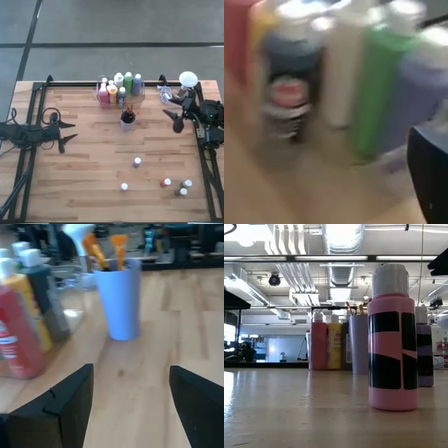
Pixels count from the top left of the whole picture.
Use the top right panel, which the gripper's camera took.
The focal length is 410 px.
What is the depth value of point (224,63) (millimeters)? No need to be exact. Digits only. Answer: 429
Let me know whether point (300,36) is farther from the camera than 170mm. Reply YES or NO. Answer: YES
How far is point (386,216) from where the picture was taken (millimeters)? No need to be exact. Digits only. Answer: 402
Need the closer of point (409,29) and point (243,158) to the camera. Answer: point (409,29)
